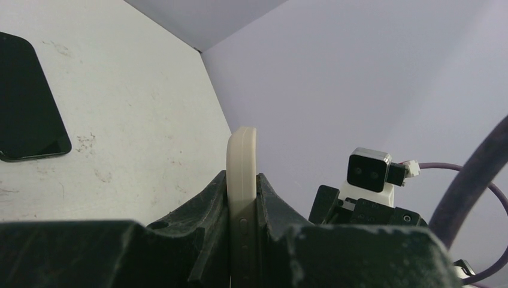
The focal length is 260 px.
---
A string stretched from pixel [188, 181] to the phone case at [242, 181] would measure 41.8 cm.
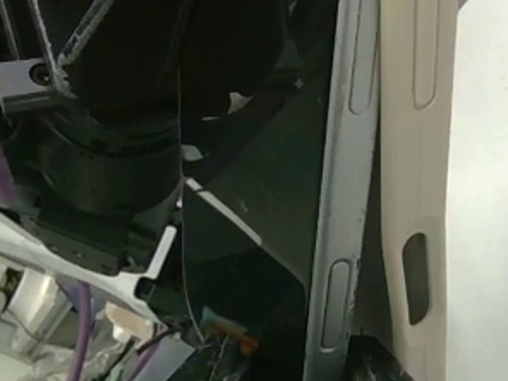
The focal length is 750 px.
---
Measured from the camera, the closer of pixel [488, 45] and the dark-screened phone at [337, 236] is the dark-screened phone at [337, 236].
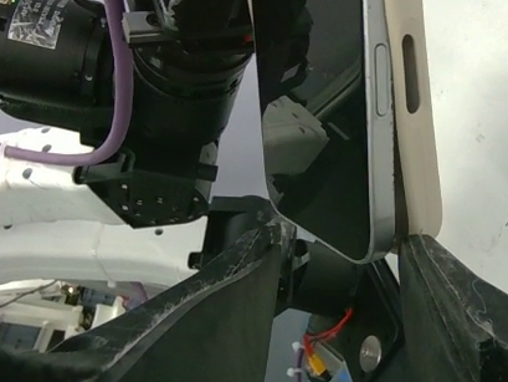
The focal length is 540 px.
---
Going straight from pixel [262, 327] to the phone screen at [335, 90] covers 6.6 cm.
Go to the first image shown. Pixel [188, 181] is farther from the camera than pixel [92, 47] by 8.8 cm.
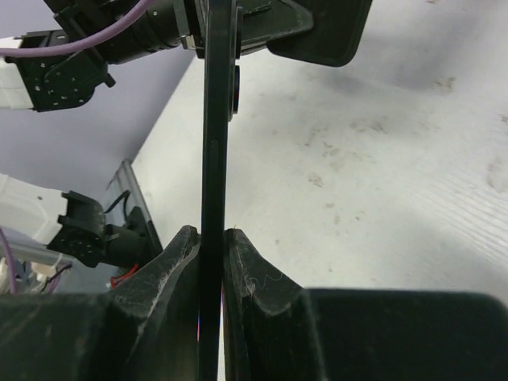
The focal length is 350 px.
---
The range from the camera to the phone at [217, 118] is 10.9 cm.
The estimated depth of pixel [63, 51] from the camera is 29.4 cm.
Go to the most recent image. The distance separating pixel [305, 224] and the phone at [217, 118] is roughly 25.4 cm.
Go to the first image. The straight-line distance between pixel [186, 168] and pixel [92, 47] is 26.1 cm.
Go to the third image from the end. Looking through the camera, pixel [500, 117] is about 49.9 cm away.
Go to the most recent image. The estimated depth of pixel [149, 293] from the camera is 7.5 cm.
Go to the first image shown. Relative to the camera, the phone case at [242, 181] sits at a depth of 10.6 cm.
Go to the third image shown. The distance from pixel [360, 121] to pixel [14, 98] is 20.9 cm.
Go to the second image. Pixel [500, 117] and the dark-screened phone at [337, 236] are 42.7 cm apart.
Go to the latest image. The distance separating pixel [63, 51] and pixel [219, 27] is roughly 26.2 cm.
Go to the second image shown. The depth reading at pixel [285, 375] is 11.9 cm.
